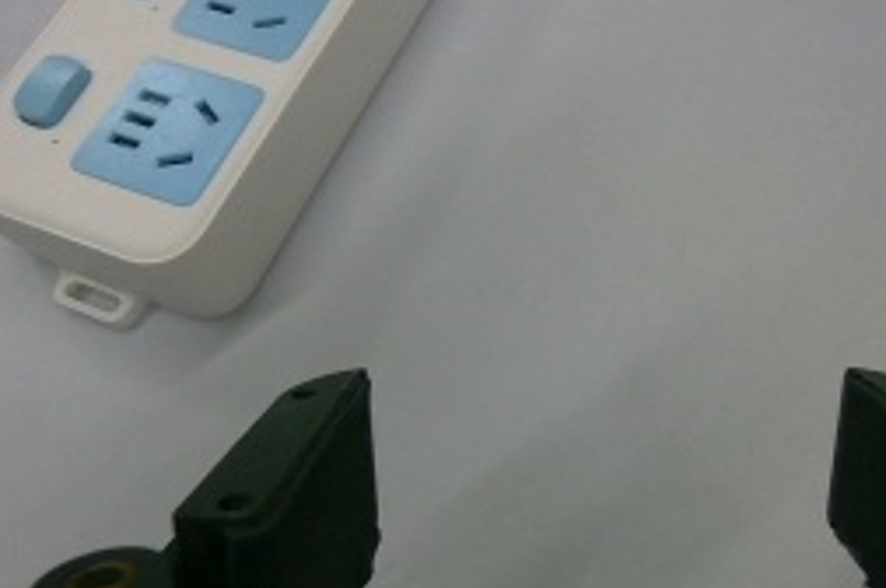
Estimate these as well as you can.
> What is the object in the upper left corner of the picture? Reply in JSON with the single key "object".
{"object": "power strip"}
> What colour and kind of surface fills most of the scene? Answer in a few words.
A plain, pale grey-white surface
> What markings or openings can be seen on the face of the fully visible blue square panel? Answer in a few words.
Five dark slots, two of them angled
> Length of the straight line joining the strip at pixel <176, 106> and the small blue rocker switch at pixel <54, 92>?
0.029 metres
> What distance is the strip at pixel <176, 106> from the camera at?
0.172 metres
